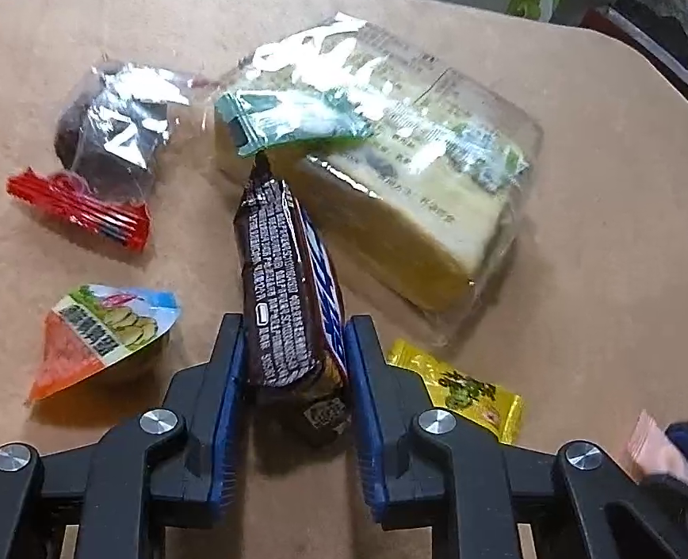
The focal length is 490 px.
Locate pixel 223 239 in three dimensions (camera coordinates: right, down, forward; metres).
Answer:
(-0.039, -0.013, 0.154)

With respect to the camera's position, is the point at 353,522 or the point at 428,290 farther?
the point at 428,290

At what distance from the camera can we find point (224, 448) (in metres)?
0.079

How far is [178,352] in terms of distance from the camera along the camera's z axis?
0.128 metres

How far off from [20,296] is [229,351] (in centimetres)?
7.1

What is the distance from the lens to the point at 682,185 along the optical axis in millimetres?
283

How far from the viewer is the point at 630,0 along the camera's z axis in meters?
0.908

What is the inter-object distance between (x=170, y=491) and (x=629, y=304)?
0.201m

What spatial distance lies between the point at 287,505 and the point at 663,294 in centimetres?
20.1

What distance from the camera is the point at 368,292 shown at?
159 mm

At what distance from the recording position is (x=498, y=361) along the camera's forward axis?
0.158m

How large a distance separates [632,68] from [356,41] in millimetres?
369

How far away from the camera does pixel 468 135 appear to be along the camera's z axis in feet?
0.535

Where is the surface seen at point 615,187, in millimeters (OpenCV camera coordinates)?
(159, -47, 248)

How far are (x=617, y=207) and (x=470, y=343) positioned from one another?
5.75 inches

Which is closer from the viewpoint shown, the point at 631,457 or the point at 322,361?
the point at 322,361

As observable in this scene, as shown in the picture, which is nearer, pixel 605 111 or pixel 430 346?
pixel 430 346

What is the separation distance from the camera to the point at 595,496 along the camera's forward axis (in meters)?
0.064

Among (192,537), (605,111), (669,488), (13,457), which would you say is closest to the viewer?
(13,457)

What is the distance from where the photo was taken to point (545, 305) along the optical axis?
0.179 m

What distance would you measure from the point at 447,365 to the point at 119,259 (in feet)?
0.340

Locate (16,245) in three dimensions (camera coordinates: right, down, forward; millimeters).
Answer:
(-101, -7, 126)

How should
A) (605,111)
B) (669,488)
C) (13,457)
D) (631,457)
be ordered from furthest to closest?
1. (605,111)
2. (631,457)
3. (669,488)
4. (13,457)
